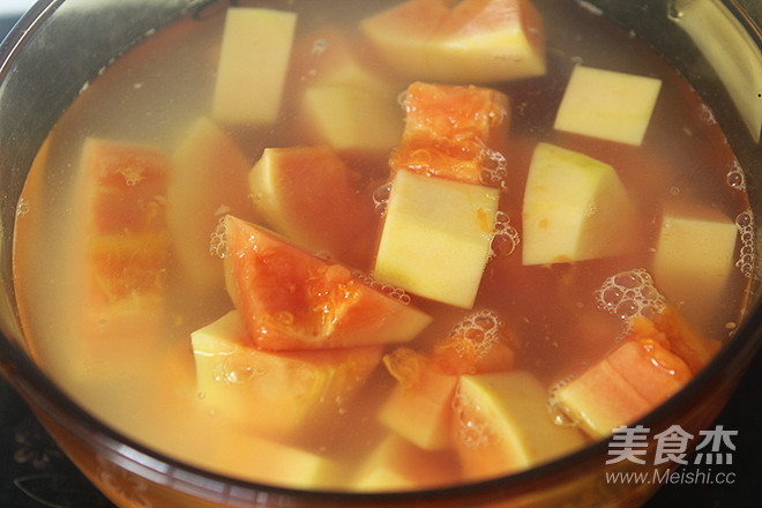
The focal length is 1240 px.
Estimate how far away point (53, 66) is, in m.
0.360
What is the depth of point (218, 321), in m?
0.310
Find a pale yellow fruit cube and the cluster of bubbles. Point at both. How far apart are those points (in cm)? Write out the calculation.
Pale yellow fruit cube: pixel (436, 237), depth: about 31.3 cm
Cluster of bubbles: pixel (630, 294), depth: about 31.7 cm
Difference in the image plane: about 5.2 cm
Depth difference = 31.7 - 31.3 = 0.4 cm
Distance = sqrt(difference in the image plane^2 + depth difference^2) = sqrt(5.2^2 + 0.4^2) = 5.2 cm
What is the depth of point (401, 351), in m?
0.308
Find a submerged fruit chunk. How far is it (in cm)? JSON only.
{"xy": [306, 297], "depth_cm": 30.8}
